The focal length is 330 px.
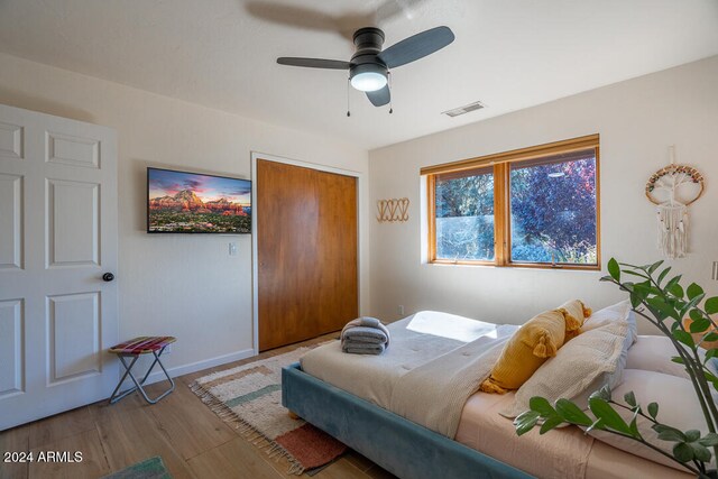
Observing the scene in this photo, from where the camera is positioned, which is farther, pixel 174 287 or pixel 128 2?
pixel 174 287

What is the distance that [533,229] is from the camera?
133 inches

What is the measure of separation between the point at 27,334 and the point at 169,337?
2.95ft

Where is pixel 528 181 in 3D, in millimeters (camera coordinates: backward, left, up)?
(-3395, -1726, 592)

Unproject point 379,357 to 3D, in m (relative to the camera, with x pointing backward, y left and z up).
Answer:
(-2.04, -0.13, -0.72)

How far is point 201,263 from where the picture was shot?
3.16 m

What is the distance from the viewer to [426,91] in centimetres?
285

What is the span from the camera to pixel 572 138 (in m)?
3.00

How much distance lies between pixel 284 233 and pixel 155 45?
2079mm

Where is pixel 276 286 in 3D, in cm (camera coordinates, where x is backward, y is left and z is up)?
(-375, 92, -53)

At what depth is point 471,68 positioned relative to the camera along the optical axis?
97.8 inches

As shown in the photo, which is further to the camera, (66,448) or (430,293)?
(430,293)

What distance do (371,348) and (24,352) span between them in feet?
7.56

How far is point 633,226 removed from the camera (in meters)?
2.71

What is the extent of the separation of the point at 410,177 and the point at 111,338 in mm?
3418

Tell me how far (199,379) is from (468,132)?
3.62m

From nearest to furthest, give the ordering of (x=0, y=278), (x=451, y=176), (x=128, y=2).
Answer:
1. (x=128, y=2)
2. (x=0, y=278)
3. (x=451, y=176)

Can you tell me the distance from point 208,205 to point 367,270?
2.32 metres

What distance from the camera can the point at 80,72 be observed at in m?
2.53

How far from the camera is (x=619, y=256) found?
2.79 metres

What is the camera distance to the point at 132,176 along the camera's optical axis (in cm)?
277

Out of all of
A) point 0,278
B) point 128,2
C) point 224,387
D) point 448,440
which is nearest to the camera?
point 448,440

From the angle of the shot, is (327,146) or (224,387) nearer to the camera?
(224,387)
